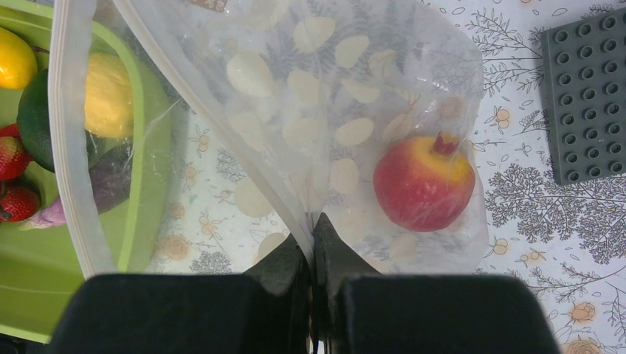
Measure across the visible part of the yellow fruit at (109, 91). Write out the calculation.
Physical span ≈ 6.9 cm
Opposite edges: (109, 54), (109, 137)
Apparent span = 137 - 54 = 83 px
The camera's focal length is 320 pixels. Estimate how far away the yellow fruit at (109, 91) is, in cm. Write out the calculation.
Distance from the camera = focal length * physical span / apparent span = 320 * 6.9 / 83 = 26.6 cm
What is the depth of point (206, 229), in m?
0.329
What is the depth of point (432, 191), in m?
0.242
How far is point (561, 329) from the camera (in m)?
0.291
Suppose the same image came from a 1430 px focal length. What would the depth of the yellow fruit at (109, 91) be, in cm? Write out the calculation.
Distance from the camera = focal length * physical span / apparent span = 1430 * 6.9 / 83 = 118.9 cm
